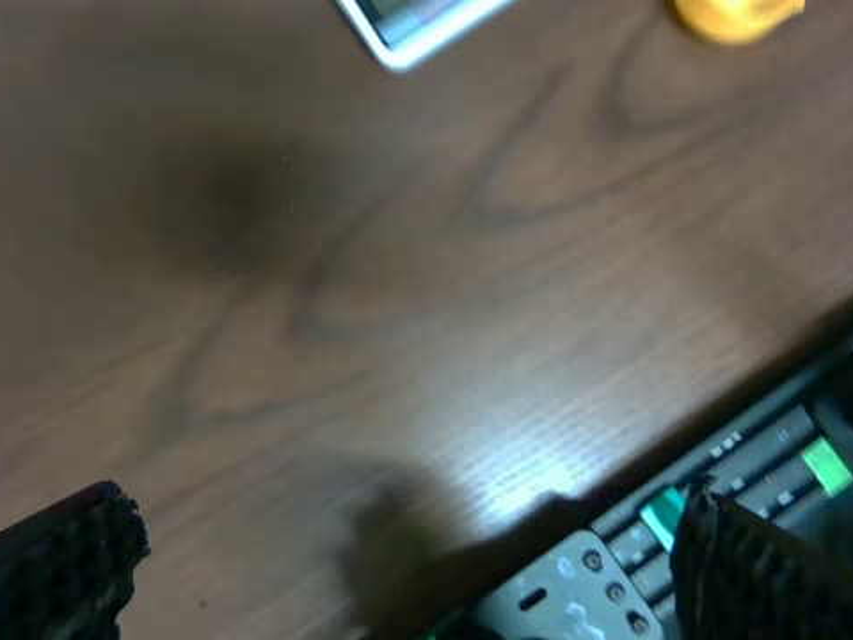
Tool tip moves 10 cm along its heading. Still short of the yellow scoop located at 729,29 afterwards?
Yes.
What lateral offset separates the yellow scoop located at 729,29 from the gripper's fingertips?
16.7 cm to the right.
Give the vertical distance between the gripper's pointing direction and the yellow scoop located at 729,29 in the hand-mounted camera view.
7.8 cm up.
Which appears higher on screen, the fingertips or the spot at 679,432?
The spot at 679,432.
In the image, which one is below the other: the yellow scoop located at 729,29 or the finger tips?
The finger tips.
